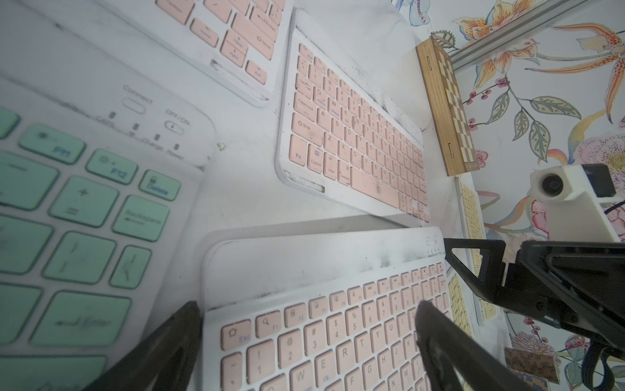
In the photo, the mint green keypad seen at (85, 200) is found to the left of the gripper.
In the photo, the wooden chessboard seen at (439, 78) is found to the right of the gripper.
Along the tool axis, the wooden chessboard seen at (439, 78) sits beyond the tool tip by 37.5 cm.
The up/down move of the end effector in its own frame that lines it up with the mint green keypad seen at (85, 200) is 5.0 cm up.
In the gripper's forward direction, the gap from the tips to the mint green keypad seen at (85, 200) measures 0.5 cm.
